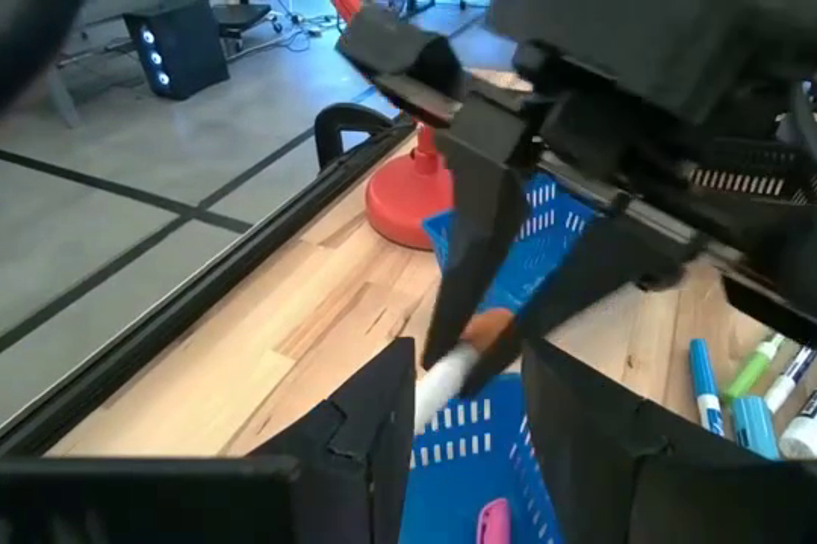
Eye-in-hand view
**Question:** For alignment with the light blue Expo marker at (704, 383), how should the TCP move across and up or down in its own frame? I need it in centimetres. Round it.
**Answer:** 16 centimetres to the right and 11 centimetres down.

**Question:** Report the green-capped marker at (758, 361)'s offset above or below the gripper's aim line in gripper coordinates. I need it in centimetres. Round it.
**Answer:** 10 centimetres down.

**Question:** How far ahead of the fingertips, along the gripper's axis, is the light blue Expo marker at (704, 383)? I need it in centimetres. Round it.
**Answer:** About 16 centimetres.

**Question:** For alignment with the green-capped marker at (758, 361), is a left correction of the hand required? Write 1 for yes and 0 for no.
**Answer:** 0

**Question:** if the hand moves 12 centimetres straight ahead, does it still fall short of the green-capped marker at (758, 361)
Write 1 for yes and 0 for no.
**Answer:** 1

